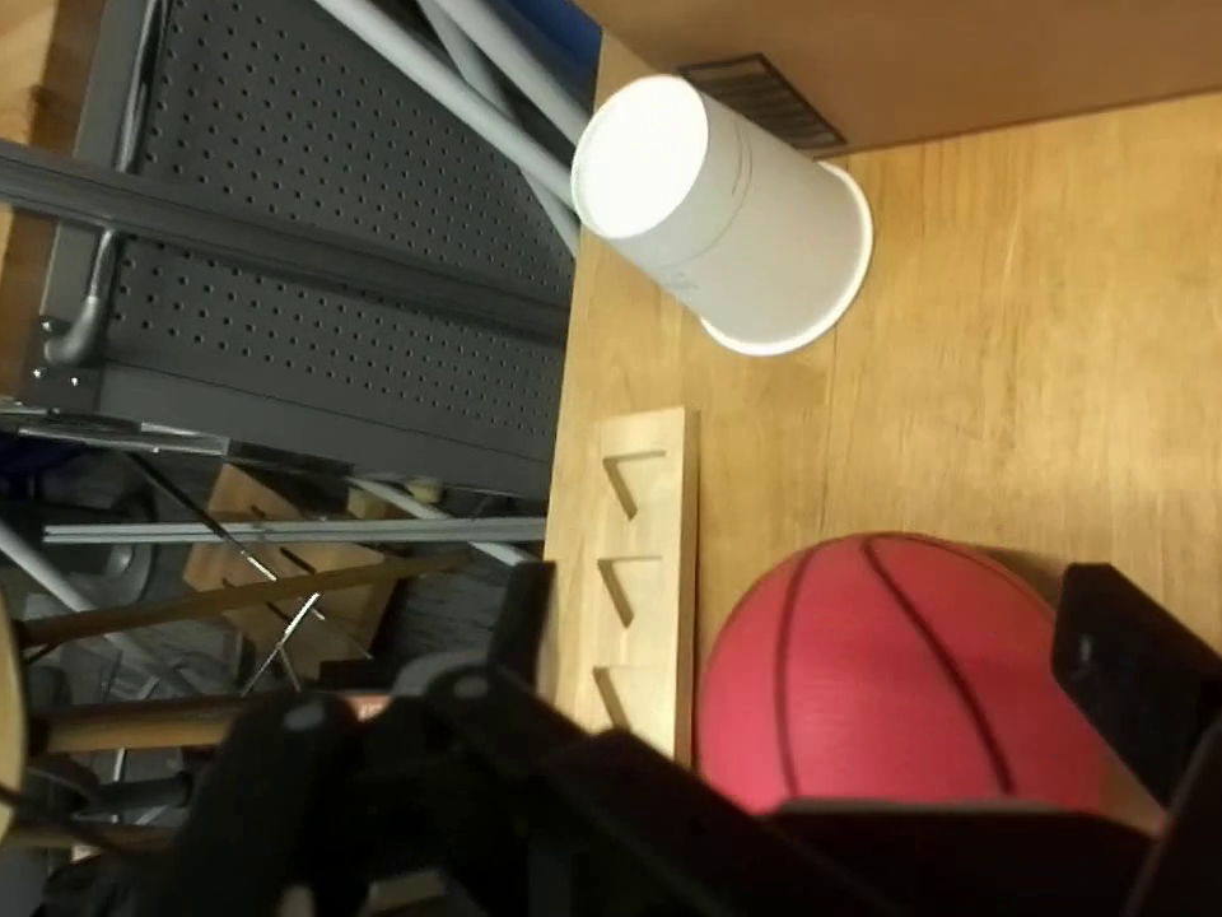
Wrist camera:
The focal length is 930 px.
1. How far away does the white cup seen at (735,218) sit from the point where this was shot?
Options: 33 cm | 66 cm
33 cm
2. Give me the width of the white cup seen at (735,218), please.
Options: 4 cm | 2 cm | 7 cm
7 cm
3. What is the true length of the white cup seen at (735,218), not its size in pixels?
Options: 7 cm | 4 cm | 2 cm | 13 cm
13 cm
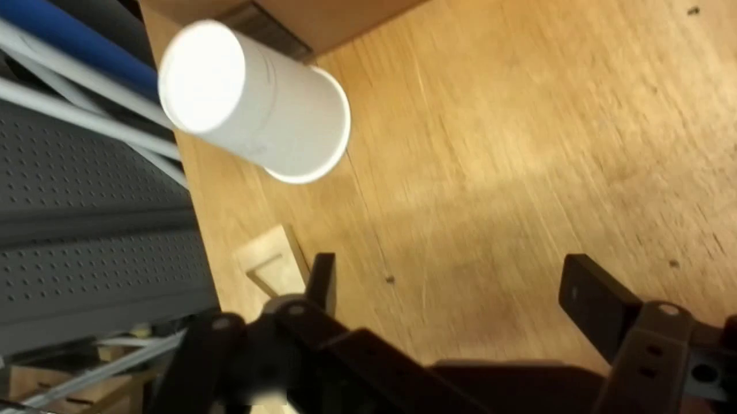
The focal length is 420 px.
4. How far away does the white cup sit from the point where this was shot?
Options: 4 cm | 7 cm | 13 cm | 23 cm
23 cm
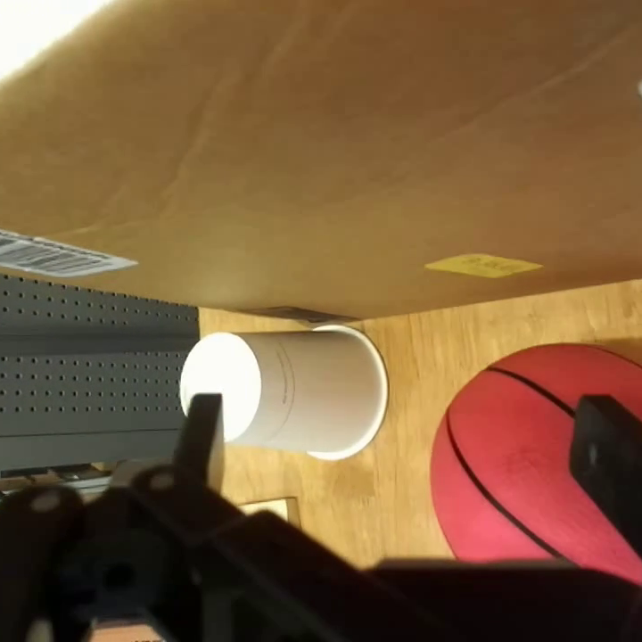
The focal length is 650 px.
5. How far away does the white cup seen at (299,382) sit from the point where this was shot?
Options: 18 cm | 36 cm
36 cm
